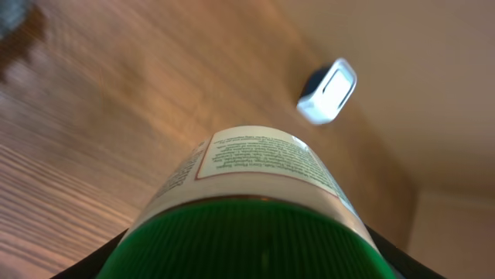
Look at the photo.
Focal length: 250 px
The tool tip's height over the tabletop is 0.34 m.
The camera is 0.41 m above the tabletop.
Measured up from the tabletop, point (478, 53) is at 0.30 m.
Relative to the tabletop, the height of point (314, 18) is 0.06 m.
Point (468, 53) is 0.29 m above the tabletop.
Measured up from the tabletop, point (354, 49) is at 0.10 m.
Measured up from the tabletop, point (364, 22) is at 0.15 m.
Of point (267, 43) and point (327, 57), point (327, 57) is higher.
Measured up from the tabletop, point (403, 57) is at 0.18 m.
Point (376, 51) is 0.14 m above the tabletop.
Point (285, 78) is 0.00 m above the tabletop.
